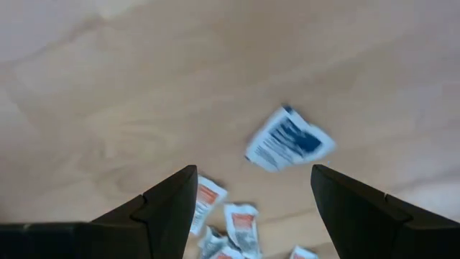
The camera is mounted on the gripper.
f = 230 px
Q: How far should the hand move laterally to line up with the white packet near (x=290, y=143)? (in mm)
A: 31 millimeters right, more or less.
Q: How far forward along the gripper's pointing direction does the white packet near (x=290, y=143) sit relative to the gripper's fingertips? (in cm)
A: 5.8 centimeters in the pointing direction.
